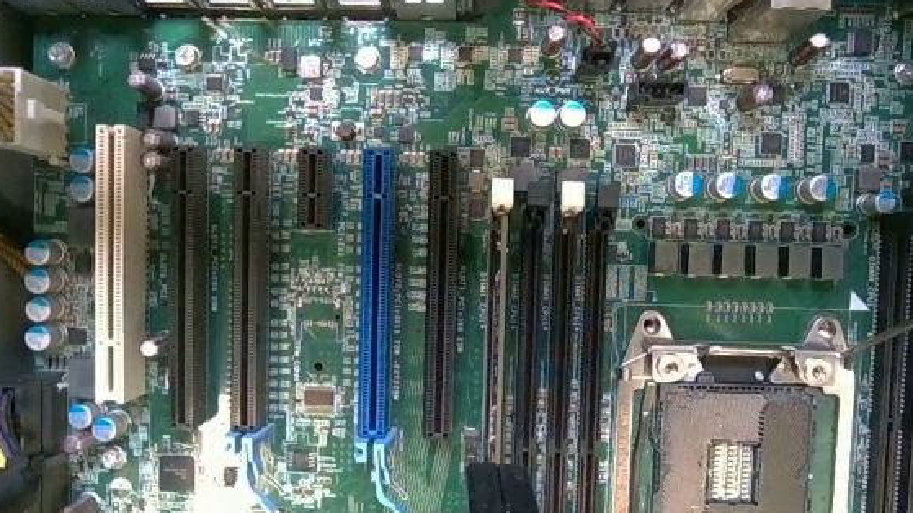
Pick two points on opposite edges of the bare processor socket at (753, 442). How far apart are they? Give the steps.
True span ≈ 7.6 cm
Edges: (617, 436), (852, 448)
Span in pixels = √((852 - 617)² + (448 - 436)²) = 235 px
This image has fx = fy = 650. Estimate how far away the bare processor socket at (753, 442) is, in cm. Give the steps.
Depth = focal length × true span / span in pixels = 650 × 7.6 / 235 = 21.0 cm
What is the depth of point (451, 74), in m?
0.205
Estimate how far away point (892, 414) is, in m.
0.203
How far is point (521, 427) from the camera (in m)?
0.208
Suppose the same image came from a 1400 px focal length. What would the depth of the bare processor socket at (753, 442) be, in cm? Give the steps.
Depth = focal length × true span / span in pixels = 1400 × 7.6 / 235 = 45.3 cm
